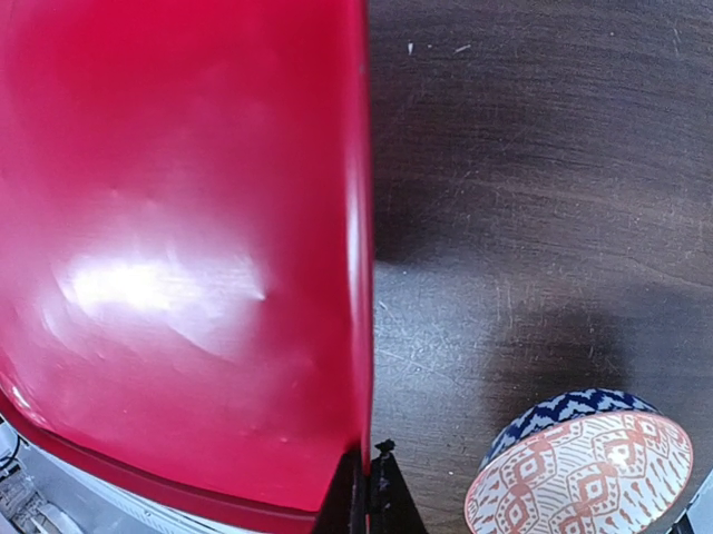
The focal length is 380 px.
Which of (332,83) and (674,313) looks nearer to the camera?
(332,83)

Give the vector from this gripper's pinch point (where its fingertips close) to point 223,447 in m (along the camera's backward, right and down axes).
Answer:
(-0.018, -0.048, 0.007)

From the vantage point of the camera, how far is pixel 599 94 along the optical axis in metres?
0.134

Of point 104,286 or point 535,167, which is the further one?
point 535,167

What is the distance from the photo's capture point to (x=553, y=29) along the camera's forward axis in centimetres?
13.0

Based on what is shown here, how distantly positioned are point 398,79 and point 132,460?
19.8cm

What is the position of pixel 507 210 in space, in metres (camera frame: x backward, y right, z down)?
(-0.161, 0.066, -0.024)

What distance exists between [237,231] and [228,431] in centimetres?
6.4

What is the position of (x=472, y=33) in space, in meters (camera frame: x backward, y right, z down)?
(-0.141, 0.049, -0.102)

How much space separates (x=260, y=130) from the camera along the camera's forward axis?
105mm

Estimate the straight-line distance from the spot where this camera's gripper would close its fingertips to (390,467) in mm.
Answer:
16

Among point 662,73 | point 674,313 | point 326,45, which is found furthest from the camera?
point 674,313

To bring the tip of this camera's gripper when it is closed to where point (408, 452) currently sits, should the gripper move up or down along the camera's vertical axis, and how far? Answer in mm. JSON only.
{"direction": "down", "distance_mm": 64}

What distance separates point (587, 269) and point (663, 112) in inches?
3.38

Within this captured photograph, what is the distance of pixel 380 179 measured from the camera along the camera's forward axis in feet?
0.563

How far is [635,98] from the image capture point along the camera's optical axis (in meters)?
0.129

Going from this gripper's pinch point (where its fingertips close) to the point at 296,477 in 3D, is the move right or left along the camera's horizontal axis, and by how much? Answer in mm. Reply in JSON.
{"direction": "left", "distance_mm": 23}

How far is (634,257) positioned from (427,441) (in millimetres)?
157

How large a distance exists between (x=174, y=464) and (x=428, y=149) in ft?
0.548

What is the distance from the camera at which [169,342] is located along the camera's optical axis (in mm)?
111

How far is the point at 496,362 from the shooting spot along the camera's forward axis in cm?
18.5

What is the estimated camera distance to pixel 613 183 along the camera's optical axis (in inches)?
5.66

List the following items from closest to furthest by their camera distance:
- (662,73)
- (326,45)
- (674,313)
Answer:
(326,45) < (662,73) < (674,313)

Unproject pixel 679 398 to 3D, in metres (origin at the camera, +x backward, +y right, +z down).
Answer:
(-0.162, 0.191, 0.081)

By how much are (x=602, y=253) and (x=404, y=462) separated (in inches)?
6.78

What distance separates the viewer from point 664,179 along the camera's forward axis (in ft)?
0.444
